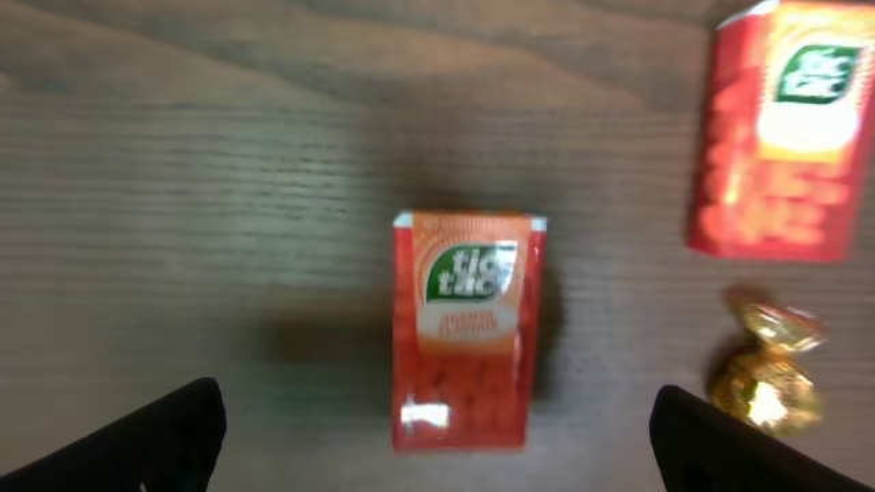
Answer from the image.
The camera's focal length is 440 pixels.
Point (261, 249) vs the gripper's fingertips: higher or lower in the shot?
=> Higher
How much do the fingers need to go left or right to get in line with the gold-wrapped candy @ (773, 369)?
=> 4 in to the right
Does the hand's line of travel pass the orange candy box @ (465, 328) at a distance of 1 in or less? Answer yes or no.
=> Yes
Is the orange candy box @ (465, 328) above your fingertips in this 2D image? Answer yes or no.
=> Yes
